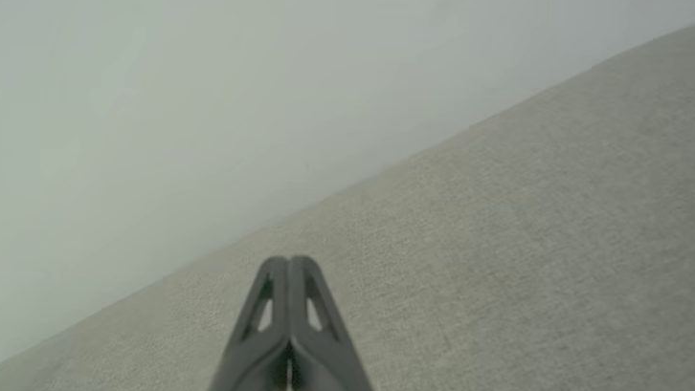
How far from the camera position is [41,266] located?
68.2 centimetres

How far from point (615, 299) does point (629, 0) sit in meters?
0.50

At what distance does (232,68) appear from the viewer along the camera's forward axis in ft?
1.91

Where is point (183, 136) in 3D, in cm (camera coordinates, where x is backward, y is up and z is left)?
(-61.2, 8.0, 21.8)

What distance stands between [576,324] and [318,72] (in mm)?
450

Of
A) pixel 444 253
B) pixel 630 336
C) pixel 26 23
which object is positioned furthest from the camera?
pixel 26 23

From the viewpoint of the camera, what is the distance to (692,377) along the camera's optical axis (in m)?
0.18

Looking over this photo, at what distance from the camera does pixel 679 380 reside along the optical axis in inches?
7.27

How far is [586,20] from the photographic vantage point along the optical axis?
597 millimetres

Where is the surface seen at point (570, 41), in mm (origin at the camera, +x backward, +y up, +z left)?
(-606, 179, -258)

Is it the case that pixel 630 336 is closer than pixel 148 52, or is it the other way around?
pixel 630 336

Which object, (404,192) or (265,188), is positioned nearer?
(404,192)

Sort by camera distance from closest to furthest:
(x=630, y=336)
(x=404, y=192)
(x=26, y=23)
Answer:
(x=630, y=336) → (x=404, y=192) → (x=26, y=23)

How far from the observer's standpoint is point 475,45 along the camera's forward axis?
23.54 inches

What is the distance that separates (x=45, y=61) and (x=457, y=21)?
50.0cm

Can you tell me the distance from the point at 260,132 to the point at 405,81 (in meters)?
0.19

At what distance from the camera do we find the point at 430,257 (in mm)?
302

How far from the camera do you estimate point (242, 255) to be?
435mm

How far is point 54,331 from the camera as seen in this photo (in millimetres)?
742

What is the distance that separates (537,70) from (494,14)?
3.51 inches

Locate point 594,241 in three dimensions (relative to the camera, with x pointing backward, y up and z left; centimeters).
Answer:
(-25.8, -2.4, -12.6)

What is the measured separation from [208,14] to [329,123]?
0.20m

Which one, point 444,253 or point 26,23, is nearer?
point 444,253
